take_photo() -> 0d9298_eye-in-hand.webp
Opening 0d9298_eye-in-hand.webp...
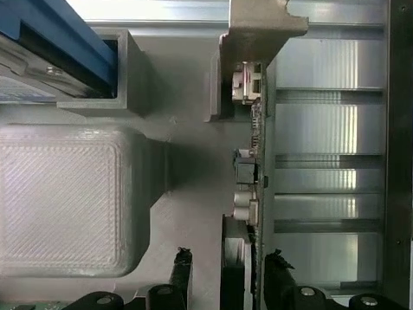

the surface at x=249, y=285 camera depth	0.127 m
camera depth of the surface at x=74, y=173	0.062 m
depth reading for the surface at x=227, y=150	0.204 m
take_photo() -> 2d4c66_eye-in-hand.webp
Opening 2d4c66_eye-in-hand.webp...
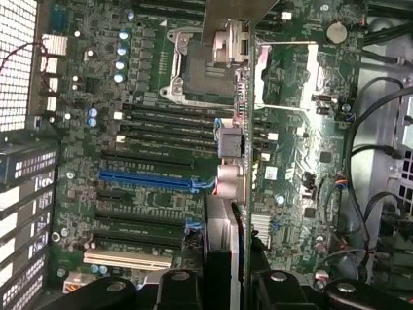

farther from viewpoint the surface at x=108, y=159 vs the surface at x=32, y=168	the surface at x=108, y=159
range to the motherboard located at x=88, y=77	0.359 m
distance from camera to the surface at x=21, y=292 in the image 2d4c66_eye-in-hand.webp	0.330 m
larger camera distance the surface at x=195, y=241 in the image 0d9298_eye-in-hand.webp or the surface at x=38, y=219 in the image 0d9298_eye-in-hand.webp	the surface at x=195, y=241 in the image 0d9298_eye-in-hand.webp
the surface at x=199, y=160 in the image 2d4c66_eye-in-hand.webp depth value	0.380 m
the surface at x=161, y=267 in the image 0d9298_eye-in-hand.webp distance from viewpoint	0.204 m
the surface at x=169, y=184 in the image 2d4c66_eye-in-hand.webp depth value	0.381 m
